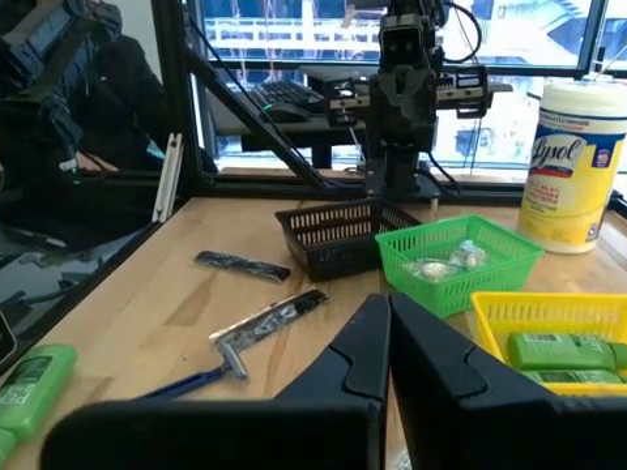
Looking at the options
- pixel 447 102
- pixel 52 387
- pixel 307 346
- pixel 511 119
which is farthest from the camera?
pixel 511 119

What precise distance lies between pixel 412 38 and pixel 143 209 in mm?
553

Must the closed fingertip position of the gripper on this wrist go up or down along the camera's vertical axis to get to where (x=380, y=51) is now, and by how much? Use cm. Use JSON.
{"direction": "up", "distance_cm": 23.1}

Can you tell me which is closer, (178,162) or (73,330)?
(73,330)

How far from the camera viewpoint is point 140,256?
55.7cm

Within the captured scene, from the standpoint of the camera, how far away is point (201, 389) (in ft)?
1.141

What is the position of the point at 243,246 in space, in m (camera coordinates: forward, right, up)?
(0.580, -0.092, -0.015)

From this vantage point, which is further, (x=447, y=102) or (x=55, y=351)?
(x=447, y=102)

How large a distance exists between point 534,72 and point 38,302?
12.235 feet

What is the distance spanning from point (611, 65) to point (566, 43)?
15.74 inches

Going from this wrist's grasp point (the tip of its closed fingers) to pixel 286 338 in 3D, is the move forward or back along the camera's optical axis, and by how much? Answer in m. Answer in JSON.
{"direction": "forward", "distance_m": 0.295}

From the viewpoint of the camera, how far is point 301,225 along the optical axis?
1.822 feet

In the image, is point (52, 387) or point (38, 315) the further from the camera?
point (38, 315)

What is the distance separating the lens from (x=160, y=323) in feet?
1.410

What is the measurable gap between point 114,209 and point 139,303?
1.346 feet

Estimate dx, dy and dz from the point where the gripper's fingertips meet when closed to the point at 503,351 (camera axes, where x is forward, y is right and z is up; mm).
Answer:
(251, 146, -84)

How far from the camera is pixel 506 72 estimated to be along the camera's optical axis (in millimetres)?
3280

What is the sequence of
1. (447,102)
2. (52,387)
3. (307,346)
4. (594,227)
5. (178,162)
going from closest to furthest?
(52,387) → (307,346) → (447,102) → (594,227) → (178,162)

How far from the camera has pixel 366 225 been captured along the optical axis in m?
0.588

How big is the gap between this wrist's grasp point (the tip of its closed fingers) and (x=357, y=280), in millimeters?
391

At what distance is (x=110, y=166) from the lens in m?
0.832

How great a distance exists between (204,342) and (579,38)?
3.846m

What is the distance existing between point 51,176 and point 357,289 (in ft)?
2.041

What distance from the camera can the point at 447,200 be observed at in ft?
2.338

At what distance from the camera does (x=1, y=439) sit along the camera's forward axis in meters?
0.293

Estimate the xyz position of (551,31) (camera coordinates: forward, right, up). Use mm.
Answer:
(3129, 1854, 1584)

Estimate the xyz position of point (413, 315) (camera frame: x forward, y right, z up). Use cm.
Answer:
(8.8, 2.1, -1.7)
